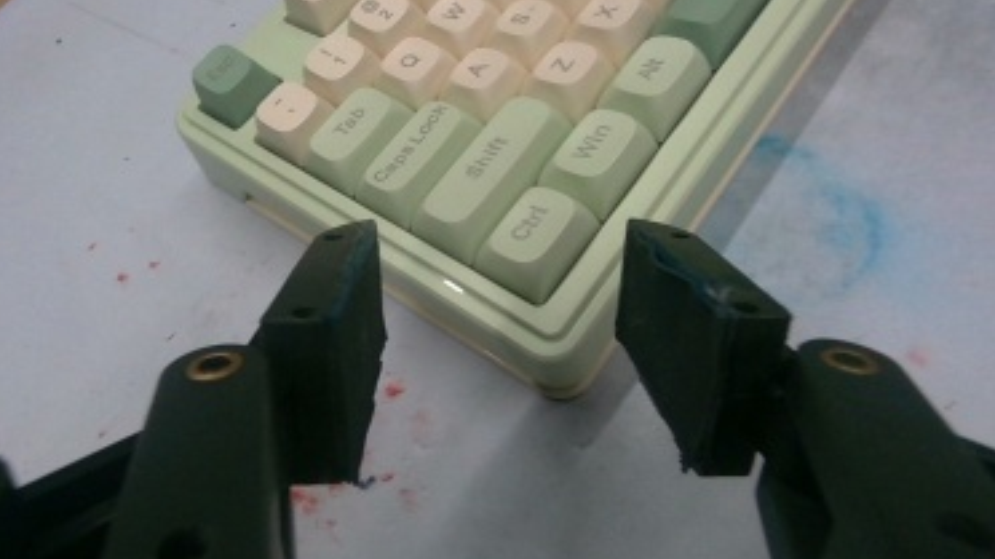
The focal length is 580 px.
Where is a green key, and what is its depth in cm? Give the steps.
Pixel: (231, 81)
Edges: (207, 110), (250, 58)
Size in the image = sqrt((250 - 207)^2 + (110 - 58)^2) = 67 px
Actual size ≈ 1.9 cm
Depth = focal length * actual size / size in the image = 580 * 1.9 / 67 = 16.4 cm
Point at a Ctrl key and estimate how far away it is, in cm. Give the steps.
Pixel: (544, 234)
Edges: (507, 284), (568, 199)
Size in the image = sqrt((568 - 507)^2 + (284 - 199)^2) = 105 px
Actual size ≈ 2.1 cm
Depth = focal length * actual size / size in the image = 580 * 2.1 / 105 = 11.6 cm
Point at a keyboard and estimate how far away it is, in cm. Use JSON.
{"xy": [493, 116], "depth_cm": 13.9}
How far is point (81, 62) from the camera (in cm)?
26.1
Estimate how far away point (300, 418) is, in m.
0.080
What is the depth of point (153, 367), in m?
0.168
